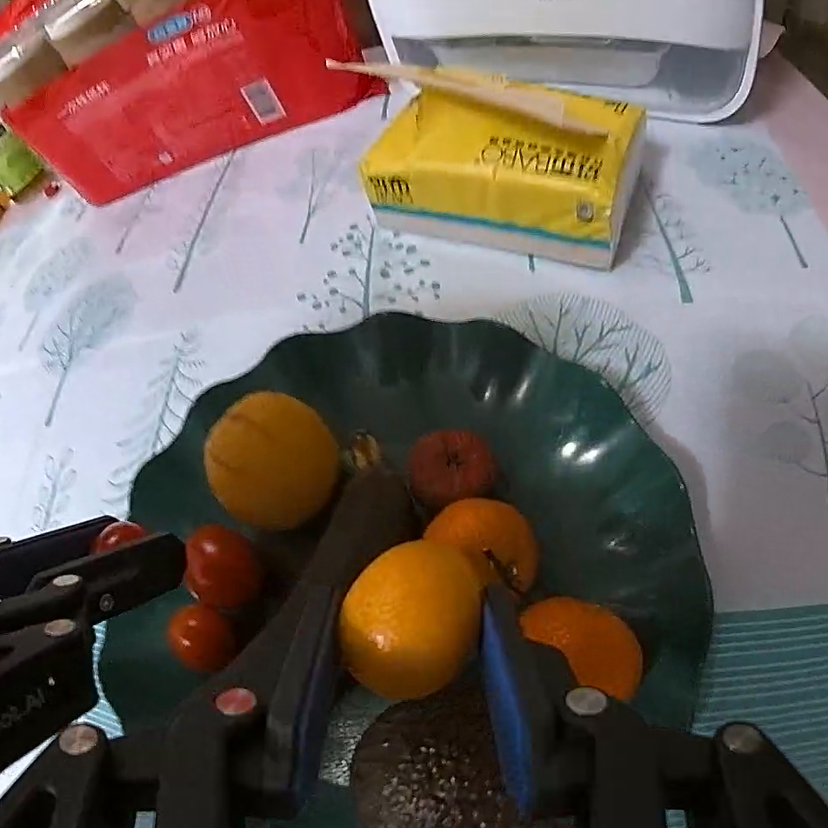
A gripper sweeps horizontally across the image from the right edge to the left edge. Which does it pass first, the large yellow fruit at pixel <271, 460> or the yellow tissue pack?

the yellow tissue pack

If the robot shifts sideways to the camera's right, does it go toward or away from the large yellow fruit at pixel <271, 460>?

away from

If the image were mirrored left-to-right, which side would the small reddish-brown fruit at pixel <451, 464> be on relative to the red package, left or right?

left

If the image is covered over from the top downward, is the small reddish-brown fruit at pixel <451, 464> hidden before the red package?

no

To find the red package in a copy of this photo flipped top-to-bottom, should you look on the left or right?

left

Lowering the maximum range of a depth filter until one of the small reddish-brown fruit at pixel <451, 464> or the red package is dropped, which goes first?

the red package

